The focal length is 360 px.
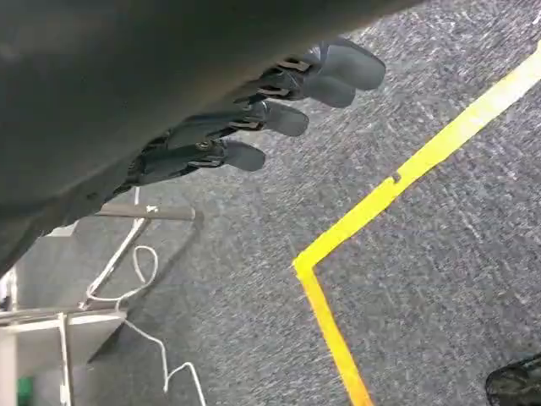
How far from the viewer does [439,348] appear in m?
0.424

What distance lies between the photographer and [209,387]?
0.777 meters

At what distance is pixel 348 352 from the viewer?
0.524 m

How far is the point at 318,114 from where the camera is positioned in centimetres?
56.3

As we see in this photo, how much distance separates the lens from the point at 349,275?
520mm

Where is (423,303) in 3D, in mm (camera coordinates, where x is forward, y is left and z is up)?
(439, -192, -126)

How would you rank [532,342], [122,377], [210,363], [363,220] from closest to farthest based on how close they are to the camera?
[532,342] < [363,220] < [210,363] < [122,377]

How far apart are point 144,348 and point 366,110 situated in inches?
33.14

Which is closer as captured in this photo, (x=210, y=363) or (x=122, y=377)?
(x=210, y=363)

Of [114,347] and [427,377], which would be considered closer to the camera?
[427,377]

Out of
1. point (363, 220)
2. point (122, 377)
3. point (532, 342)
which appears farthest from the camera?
point (122, 377)

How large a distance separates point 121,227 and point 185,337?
0.406 metres

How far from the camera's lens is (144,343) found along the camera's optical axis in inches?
38.43

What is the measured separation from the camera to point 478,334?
39.1 centimetres

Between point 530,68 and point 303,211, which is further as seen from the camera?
point 303,211

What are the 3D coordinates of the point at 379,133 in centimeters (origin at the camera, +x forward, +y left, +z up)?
(48.5, -14.9, 9.6)

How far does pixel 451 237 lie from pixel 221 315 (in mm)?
491

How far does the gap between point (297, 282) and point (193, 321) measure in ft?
1.097

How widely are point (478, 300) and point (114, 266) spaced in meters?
0.986

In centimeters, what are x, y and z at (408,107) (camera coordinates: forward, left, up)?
(45.5, -17.9, 12.3)

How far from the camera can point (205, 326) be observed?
0.780 m

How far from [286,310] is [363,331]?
5.95 inches

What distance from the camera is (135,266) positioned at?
1.006 metres
